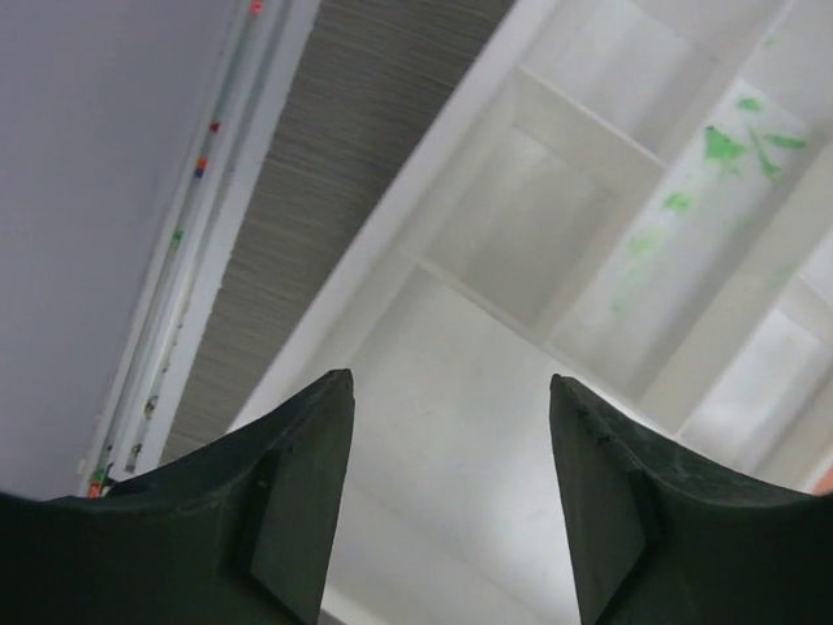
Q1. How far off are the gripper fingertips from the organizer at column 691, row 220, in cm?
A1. 11.7 centimetres, roughly.

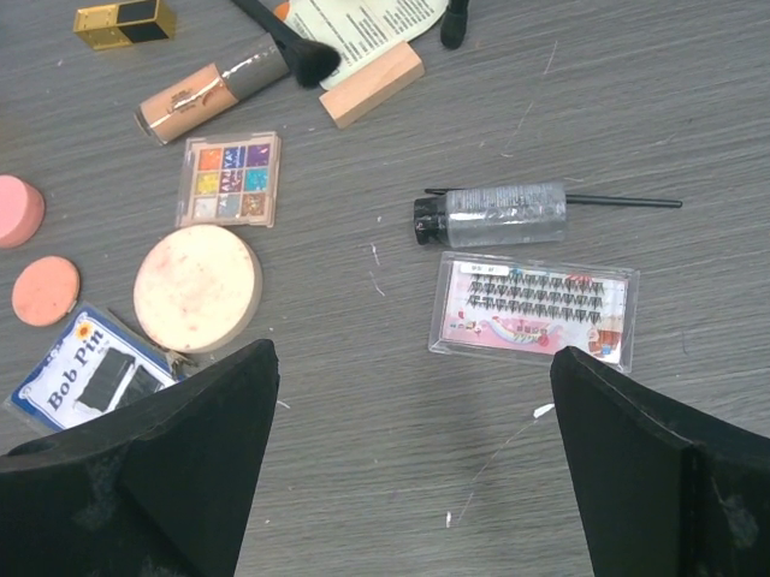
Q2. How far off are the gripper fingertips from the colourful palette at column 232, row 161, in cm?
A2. 28.9 centimetres, roughly.

